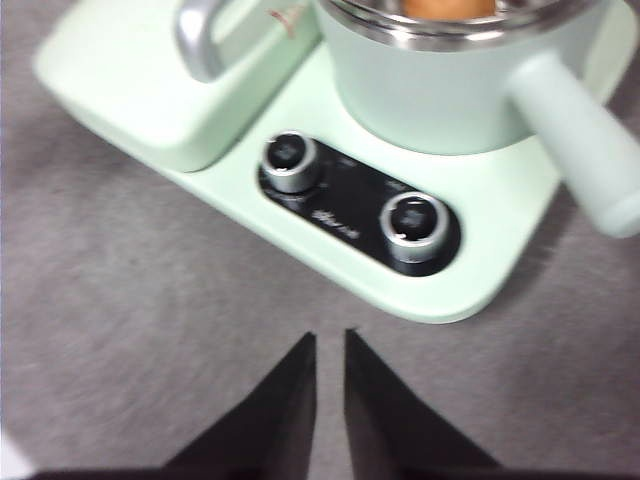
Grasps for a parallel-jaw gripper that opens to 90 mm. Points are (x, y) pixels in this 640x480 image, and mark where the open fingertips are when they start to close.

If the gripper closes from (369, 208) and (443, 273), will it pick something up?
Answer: Yes

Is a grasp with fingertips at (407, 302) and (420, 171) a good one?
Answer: No

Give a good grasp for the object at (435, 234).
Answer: [[364, 232], [466, 229]]

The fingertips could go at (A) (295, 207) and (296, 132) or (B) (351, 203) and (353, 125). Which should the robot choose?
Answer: A

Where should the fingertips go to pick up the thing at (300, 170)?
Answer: [[249, 143], [338, 197]]

